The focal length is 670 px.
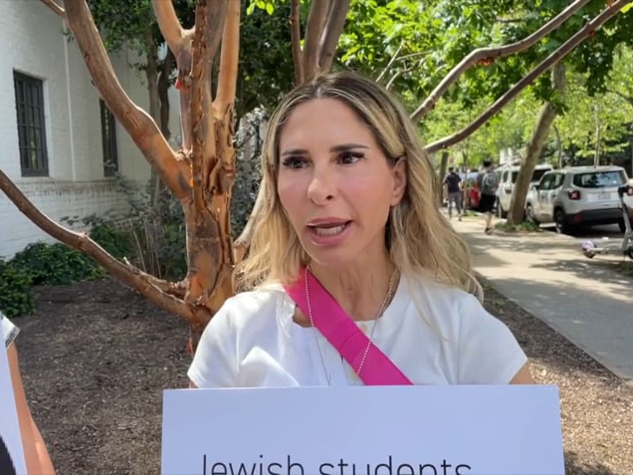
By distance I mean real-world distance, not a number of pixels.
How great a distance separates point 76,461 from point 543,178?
17.7m

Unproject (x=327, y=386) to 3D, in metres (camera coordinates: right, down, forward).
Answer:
(0.02, 0.32, 1.42)

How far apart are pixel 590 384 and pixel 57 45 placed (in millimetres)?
9573

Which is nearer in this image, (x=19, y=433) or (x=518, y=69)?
(x=19, y=433)

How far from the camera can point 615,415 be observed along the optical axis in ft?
15.6

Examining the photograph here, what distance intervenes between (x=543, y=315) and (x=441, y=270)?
6689mm

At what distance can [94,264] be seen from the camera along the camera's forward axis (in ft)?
31.1

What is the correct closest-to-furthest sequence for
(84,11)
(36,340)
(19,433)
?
1. (19,433)
2. (84,11)
3. (36,340)

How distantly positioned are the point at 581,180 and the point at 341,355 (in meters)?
17.4

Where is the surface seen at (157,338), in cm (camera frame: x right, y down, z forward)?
(-149, 95, 633)

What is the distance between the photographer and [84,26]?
2.74 m

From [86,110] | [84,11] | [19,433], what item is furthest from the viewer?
[86,110]

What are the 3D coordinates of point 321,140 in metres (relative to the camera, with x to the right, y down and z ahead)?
(0.01, -0.23, 1.57)

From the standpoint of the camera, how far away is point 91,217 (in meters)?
9.50

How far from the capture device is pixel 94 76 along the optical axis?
9.18 ft

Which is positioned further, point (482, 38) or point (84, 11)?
point (482, 38)

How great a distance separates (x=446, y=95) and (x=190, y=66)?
18.8ft

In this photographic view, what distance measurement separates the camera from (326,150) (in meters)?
1.57

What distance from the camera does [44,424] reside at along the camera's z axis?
4.37 meters

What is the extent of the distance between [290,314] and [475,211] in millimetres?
27334

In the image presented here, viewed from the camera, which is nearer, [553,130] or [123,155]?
[123,155]

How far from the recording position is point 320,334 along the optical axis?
161cm

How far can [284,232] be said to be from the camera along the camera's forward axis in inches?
73.2
